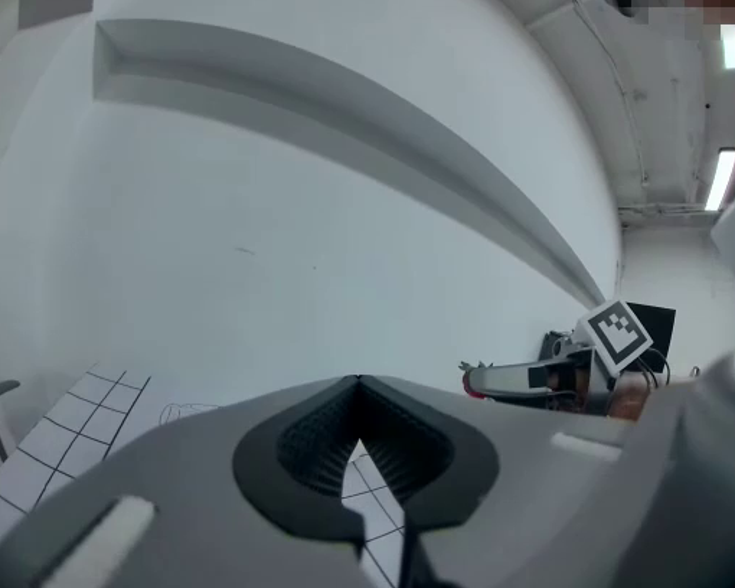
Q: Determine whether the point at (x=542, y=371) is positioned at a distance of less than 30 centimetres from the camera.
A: yes
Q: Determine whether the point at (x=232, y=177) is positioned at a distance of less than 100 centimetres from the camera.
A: yes
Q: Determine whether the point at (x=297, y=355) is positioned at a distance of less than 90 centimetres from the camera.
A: yes
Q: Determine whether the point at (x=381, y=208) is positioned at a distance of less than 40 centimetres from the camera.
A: no
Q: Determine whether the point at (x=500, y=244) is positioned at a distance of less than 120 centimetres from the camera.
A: yes
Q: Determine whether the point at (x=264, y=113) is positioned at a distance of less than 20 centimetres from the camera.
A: no
